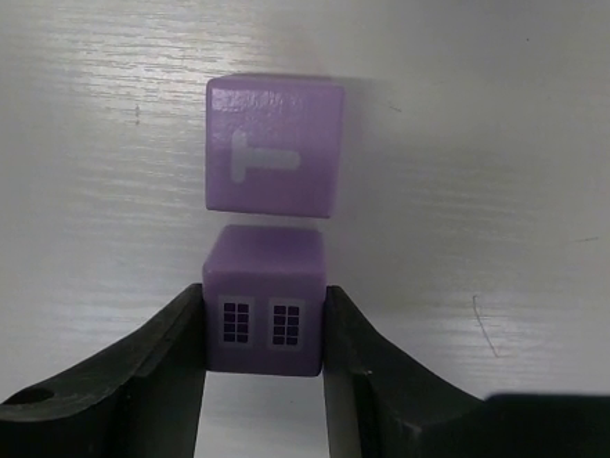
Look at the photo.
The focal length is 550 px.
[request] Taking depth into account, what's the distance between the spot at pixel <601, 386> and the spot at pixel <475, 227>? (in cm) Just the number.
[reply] 6.7
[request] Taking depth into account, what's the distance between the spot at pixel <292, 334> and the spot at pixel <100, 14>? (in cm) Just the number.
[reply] 9.5
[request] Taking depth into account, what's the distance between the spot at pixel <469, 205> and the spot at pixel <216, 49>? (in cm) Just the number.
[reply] 8.1
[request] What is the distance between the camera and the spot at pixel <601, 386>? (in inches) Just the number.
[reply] 6.7
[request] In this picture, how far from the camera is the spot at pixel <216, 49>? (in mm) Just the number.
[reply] 141
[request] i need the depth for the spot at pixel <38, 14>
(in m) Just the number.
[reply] 0.138
